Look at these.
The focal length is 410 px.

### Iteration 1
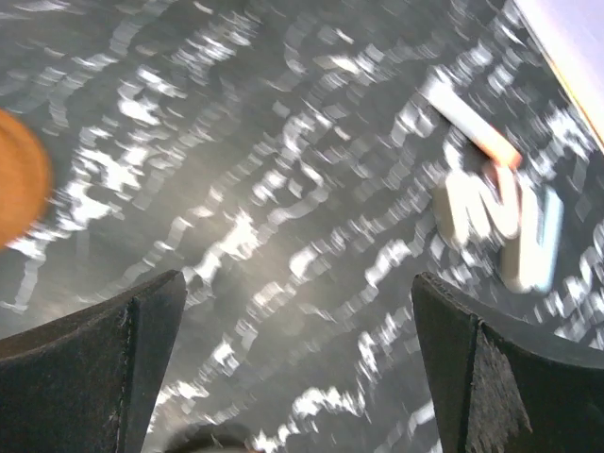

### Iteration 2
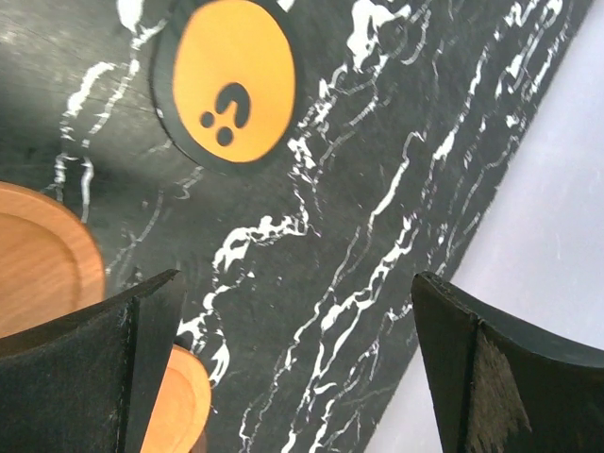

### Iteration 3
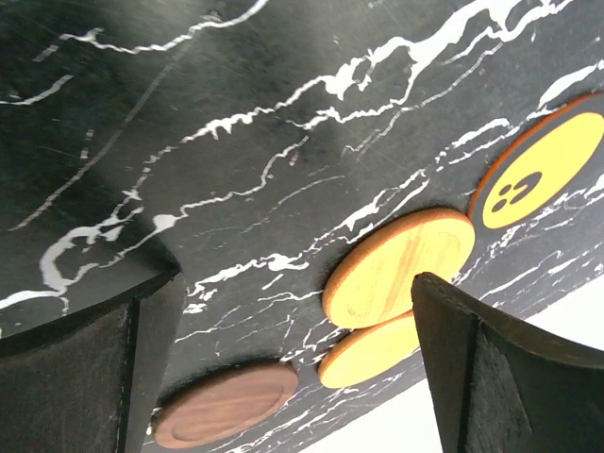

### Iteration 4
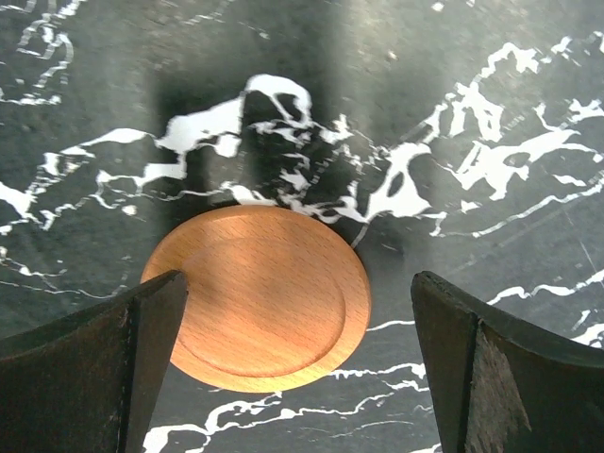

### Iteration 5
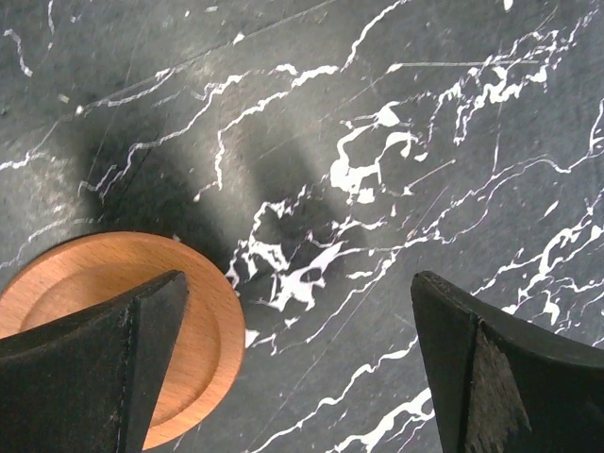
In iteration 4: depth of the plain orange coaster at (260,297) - 154mm
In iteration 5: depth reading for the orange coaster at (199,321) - 160mm
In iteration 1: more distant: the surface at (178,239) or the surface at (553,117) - The surface at (553,117)
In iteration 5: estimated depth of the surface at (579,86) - 195mm
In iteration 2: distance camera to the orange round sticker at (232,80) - 199mm
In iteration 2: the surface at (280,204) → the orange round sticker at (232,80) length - 74mm
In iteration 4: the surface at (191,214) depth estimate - 148mm
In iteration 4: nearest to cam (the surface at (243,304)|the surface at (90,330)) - The surface at (90,330)
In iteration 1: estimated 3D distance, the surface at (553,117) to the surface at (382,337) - 317mm
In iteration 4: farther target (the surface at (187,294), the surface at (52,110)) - The surface at (187,294)
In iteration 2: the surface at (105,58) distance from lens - 167mm
